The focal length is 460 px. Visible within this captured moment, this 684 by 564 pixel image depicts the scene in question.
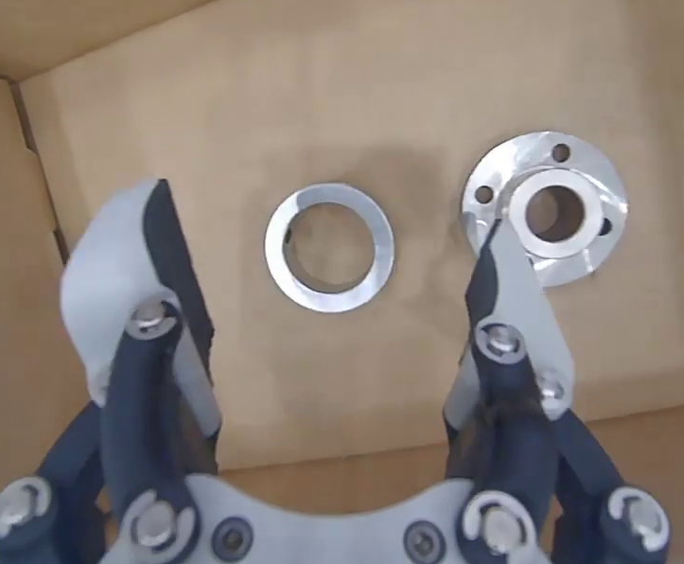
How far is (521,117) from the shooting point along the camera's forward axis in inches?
6.35

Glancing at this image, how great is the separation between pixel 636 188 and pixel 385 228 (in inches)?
3.58

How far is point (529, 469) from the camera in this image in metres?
0.071

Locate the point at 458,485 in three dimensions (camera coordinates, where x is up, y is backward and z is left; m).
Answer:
(-0.029, -0.068, -0.017)

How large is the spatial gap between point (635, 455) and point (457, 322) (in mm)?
74

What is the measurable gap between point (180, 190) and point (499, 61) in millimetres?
139

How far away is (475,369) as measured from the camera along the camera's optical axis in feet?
0.293

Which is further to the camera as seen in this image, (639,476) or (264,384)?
(264,384)

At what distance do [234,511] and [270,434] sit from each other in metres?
0.150

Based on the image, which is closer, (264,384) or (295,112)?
(295,112)

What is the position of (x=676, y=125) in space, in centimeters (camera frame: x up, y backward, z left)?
(5.4, -15.2, -11.8)

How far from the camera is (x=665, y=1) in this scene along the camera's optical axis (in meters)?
0.143

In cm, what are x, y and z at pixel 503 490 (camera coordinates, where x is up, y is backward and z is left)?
(-2.9, -6.8, -2.3)

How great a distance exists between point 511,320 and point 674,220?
108 millimetres

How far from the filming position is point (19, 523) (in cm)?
6.9

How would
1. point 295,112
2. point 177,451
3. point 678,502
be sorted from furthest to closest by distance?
1. point 295,112
2. point 678,502
3. point 177,451

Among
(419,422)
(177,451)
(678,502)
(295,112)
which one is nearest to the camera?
(177,451)

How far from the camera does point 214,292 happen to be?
19.8cm

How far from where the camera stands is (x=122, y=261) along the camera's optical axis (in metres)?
0.089

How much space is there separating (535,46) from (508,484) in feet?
0.492

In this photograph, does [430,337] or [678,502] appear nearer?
[678,502]

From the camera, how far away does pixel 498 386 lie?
3.28 inches

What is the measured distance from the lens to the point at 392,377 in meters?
0.193
